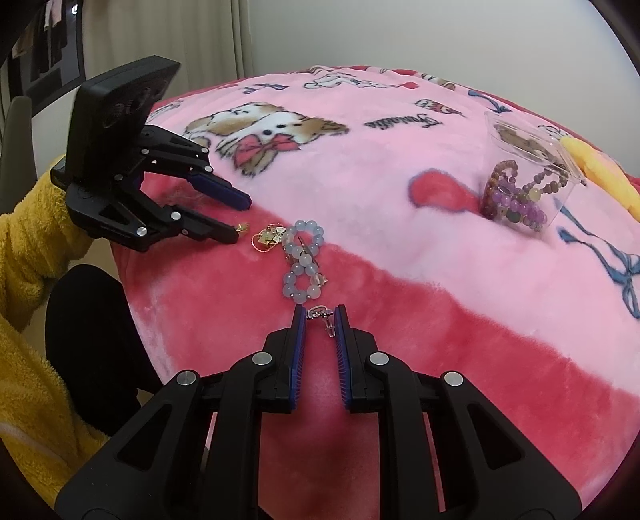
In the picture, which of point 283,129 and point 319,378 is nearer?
point 319,378

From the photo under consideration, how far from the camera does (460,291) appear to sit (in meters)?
0.128

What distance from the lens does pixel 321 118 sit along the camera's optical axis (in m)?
0.316

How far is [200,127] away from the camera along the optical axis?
345 mm

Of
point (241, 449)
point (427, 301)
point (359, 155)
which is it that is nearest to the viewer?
point (241, 449)

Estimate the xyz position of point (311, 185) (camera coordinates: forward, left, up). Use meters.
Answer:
(0.207, 0.006, 0.058)

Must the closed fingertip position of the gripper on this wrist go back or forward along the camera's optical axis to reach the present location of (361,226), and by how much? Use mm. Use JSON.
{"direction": "forward", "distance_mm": 44}

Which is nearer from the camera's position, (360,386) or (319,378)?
(360,386)

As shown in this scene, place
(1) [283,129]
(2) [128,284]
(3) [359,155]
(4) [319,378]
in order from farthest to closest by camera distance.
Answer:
(1) [283,129]
(3) [359,155]
(2) [128,284]
(4) [319,378]

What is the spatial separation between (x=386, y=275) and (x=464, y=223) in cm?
7.6

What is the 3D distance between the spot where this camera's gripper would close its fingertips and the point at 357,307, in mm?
22

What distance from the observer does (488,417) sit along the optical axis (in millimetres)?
46

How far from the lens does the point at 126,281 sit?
0.170 m

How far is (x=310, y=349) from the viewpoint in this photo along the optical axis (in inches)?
4.57

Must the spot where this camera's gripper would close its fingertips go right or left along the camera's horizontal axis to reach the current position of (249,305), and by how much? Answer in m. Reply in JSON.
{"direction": "left", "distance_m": 0.041}

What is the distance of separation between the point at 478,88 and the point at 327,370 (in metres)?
1.411

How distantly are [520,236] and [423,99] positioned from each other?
0.455m

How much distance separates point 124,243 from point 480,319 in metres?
0.221

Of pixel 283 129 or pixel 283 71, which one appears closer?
pixel 283 129

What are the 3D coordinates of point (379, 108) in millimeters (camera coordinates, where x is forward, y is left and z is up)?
(362, -105, 249)

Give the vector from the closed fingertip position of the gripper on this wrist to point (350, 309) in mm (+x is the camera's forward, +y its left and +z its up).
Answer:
(5, -17, 5)

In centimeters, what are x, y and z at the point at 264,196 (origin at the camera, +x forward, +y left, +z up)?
(21.0, 4.8, 5.0)

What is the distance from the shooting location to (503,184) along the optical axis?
15.5 cm

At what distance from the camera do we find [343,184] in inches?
8.02

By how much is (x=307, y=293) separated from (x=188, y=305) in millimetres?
78

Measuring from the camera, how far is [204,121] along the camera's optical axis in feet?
1.195

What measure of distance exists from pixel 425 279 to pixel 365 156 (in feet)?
0.493
